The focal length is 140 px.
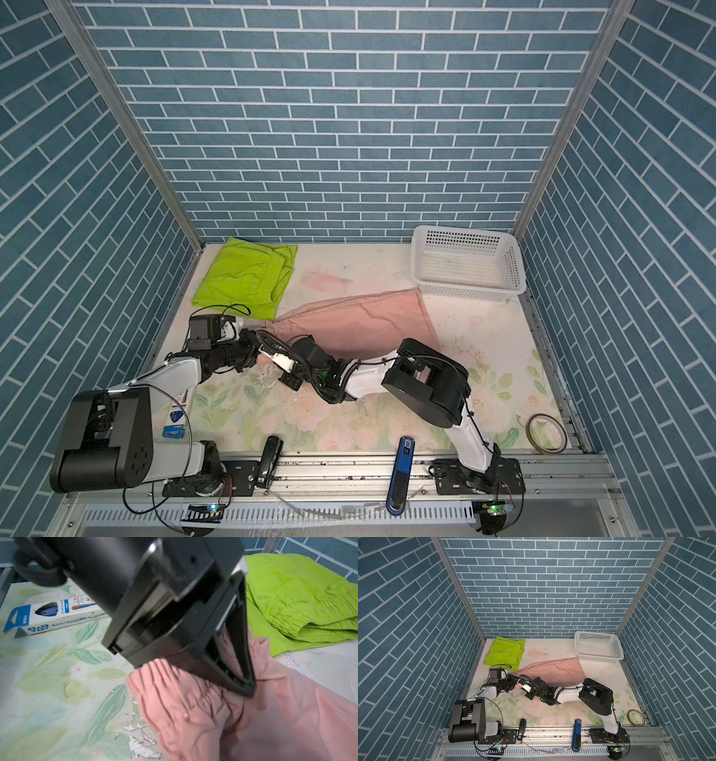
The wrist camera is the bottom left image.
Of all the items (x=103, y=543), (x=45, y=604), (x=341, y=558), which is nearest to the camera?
(x=103, y=543)

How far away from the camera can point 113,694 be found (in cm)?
17.0

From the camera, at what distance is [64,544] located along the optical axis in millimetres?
68

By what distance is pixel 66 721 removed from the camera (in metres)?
0.151

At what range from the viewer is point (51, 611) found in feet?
0.733

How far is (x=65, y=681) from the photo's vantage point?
17.7cm

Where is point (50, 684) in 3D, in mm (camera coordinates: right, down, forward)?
(-152, 39, 174)

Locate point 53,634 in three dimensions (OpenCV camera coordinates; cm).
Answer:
(-18.5, -1.9, 22.0)

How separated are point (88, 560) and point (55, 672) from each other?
0.174 m

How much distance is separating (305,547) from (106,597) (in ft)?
2.000

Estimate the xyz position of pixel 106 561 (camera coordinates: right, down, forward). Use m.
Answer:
(-0.032, -0.037, 0.067)

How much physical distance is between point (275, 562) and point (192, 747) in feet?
1.298

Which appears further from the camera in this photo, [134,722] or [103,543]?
[134,722]

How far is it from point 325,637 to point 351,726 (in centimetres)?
15.8

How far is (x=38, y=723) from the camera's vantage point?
15.0 centimetres

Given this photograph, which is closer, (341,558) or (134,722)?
(134,722)

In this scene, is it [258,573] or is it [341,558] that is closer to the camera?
[258,573]

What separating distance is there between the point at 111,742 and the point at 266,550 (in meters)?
0.675

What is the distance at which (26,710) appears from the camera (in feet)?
0.513

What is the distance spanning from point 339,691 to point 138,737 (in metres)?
0.278

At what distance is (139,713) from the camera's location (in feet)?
0.513

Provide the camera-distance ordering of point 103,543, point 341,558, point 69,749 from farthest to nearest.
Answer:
point 341,558 → point 69,749 → point 103,543

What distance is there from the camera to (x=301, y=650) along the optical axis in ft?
0.733
